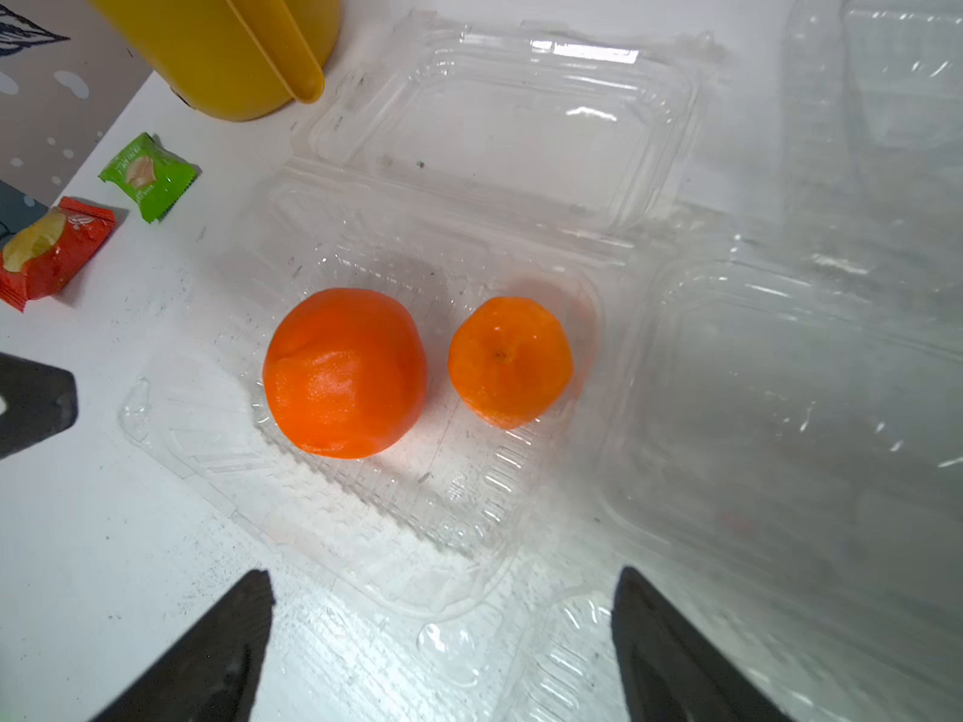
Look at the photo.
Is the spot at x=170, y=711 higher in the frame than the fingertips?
No.
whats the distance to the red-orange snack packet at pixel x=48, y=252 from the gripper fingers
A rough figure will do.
16 inches in a straight line.
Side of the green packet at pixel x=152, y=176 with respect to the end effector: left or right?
Looks like left.
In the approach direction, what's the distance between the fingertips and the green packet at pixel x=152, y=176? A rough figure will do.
About 11 inches along the axis.
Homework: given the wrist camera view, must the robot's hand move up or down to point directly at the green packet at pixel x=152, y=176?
Up, in the camera frame.
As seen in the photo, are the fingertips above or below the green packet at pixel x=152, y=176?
In the photo, the fingertips are below the green packet at pixel x=152, y=176.
